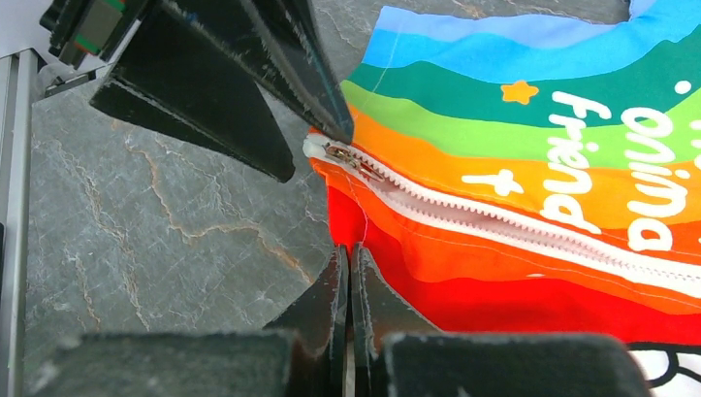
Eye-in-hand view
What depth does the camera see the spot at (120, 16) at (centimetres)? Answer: It's about 12.9cm away.
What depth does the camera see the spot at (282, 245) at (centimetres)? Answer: It's about 24.4cm away.
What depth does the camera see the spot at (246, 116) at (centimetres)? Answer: It's about 17.7cm away.
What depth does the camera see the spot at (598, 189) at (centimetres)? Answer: It's about 22.3cm away.
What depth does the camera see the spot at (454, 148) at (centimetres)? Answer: It's about 25.4cm away.
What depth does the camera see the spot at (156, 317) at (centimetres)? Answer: It's about 22.9cm away.
